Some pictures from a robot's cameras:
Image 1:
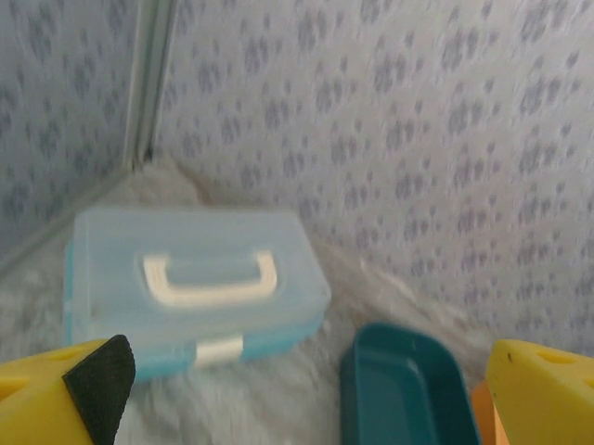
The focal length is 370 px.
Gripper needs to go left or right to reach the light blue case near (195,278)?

Left.

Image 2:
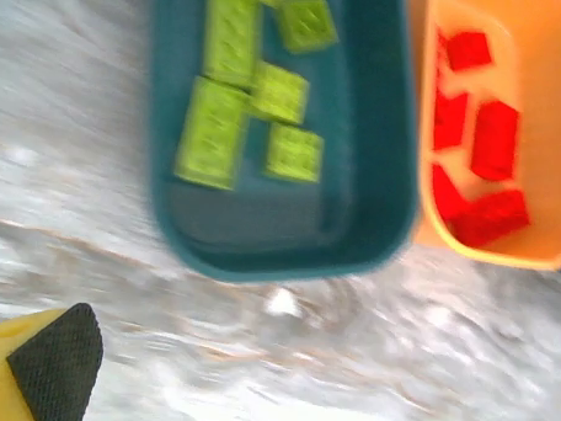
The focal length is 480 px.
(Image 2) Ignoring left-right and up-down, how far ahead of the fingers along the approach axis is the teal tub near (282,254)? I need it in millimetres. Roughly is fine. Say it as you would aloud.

One hundred ninety-one millimetres.

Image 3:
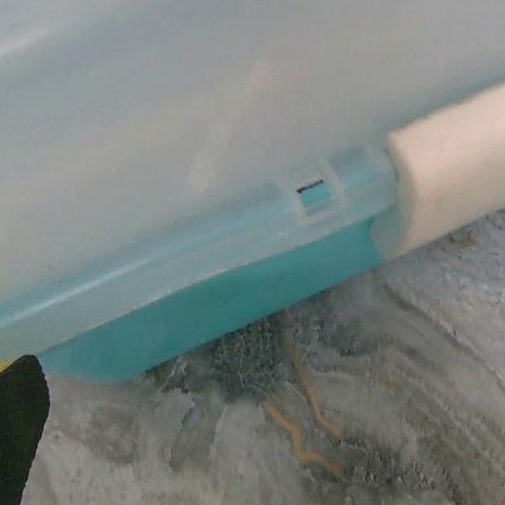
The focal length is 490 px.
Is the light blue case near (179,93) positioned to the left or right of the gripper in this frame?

Left.

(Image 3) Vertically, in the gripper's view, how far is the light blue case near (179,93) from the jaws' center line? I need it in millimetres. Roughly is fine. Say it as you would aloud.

Up by fifty-four millimetres.

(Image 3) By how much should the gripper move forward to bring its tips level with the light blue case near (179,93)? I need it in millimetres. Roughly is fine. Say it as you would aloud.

Nine millimetres.

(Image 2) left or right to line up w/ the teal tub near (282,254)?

Left.

